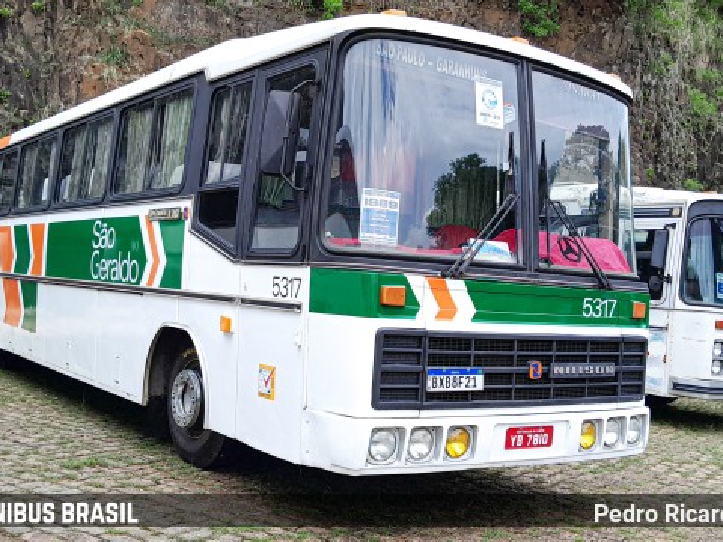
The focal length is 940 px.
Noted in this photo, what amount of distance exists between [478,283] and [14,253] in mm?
7931

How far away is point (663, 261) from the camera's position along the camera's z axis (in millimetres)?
11805

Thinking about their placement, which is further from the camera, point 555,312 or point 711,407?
point 711,407

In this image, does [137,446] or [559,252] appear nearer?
[559,252]

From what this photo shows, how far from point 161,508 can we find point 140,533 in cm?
57

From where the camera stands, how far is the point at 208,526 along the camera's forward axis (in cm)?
590

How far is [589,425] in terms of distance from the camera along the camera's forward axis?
20.7 ft

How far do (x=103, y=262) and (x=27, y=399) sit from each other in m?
2.69

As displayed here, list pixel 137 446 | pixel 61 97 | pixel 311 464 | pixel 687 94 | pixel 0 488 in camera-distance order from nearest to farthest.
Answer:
pixel 311 464 < pixel 0 488 < pixel 137 446 < pixel 61 97 < pixel 687 94

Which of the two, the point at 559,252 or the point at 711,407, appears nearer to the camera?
the point at 559,252

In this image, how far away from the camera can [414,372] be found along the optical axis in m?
5.53

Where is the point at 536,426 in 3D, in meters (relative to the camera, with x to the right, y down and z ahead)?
(1.12, 1.00, 5.98)

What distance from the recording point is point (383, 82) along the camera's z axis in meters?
5.73

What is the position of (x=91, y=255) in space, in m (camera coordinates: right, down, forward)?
(-2.65, -0.16, 9.32)

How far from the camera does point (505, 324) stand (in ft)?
19.3

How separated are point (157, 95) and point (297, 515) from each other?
397cm

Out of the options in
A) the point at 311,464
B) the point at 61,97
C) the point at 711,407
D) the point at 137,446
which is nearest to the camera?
the point at 311,464

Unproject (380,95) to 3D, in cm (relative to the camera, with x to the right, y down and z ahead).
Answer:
(11, -107, 571)

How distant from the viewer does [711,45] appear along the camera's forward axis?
3534cm

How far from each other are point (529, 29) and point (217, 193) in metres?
25.2

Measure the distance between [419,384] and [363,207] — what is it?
1102 millimetres

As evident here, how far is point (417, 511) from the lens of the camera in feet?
21.5

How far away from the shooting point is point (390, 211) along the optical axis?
5614mm
